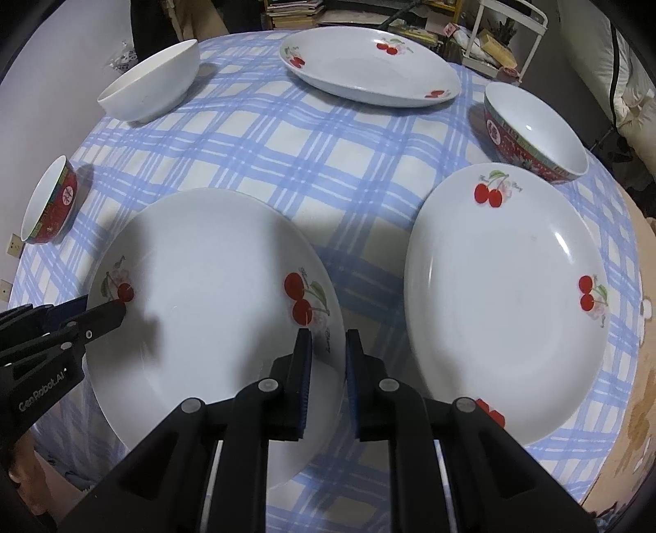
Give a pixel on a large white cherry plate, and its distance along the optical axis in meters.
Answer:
(204, 287), 0.147 meters

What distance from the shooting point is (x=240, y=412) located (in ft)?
0.206

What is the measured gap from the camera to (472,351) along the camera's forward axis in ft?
0.434

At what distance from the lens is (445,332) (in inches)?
5.38

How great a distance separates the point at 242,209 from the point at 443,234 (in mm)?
123

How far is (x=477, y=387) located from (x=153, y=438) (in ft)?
0.540

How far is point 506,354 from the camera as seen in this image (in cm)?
13.0

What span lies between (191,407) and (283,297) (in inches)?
3.29

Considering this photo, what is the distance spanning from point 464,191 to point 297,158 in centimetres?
11.9

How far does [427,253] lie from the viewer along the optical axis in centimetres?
13.6

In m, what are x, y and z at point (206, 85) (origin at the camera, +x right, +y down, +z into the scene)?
(-0.144, -0.222, 0.214)

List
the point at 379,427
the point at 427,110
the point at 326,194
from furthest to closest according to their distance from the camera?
the point at 427,110, the point at 326,194, the point at 379,427

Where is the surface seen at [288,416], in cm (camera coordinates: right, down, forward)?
(-1.1, 4.3, 6.6)

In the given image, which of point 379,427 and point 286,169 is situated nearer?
point 379,427

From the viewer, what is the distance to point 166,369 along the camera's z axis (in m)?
0.137

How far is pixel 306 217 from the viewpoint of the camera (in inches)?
6.20

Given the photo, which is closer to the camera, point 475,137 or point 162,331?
point 162,331

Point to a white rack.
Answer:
(512, 24)

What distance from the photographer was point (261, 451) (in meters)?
0.051
